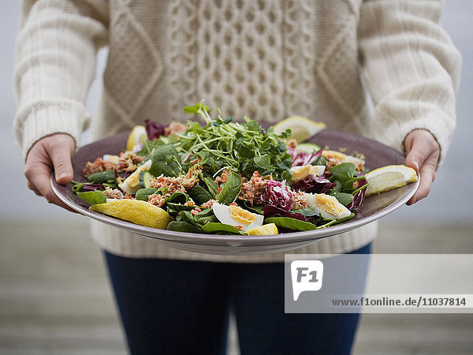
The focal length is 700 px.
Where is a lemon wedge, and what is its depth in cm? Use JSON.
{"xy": [135, 212], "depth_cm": 65.3}
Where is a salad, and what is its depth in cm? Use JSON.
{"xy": [224, 181], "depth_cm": 71.2}
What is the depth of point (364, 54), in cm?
94.5
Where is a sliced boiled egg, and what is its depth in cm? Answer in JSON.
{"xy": [236, 216], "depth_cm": 65.0}
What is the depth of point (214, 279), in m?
0.88
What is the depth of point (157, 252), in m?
0.86
